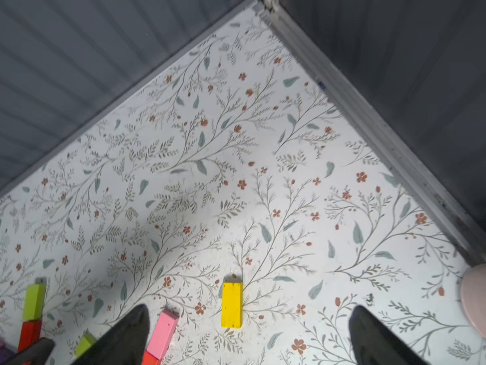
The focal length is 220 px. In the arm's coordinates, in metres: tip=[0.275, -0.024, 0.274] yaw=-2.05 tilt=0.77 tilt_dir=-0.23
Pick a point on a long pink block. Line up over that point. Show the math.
Long pink block: at (168, 319)
Going straight down, the gripper lands at: (292, 275)
Error right in the image ≈ -0.203 m
Error up in the image ≈ -0.067 m
Image right, in the arm's axes = (cos(yaw), sin(yaw)) = (cos(-2.05), sin(-2.05)) = (-0.461, -0.887)
Image up, in the arm's axes = (-sin(yaw), cos(yaw)) = (0.887, -0.461)
Move = error right × image right + error up × image up = -0.203 × (-0.461, -0.887) + (-0.067) × (0.887, -0.461) = (0.034, 0.211) m
Target = tip + move = (0.275, -0.024) + (0.034, 0.211) = (0.309, 0.187) m
Length of the move = √(0.034² + 0.211²) = 0.214 m
Lined up before the move (within 0.02 m)? 0.214 ≥ 0.02, so no
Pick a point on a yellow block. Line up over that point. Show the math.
Yellow block: at (231, 289)
Going straight down, the gripper lands at: (292, 275)
Error right in the image ≈ -0.095 m
Error up in the image ≈ -0.020 m
Image right, in the arm's axes = (cos(yaw), sin(yaw)) = (cos(-2.05), sin(-2.05)) = (-0.461, -0.887)
Image up, in the arm's axes = (-sin(yaw), cos(yaw)) = (0.887, -0.461)
Move = error right × image right + error up × image up = -0.095 × (-0.461, -0.887) + (-0.020) × (0.887, -0.461) = (0.026, 0.093) m
Target = tip + move = (0.275, -0.024) + (0.026, 0.093) = (0.301, 0.069) m
Length of the move = √(0.026² + 0.093²) = 0.097 m
Lined up before the move (within 0.02 m)? 0.097 ≥ 0.02, so no
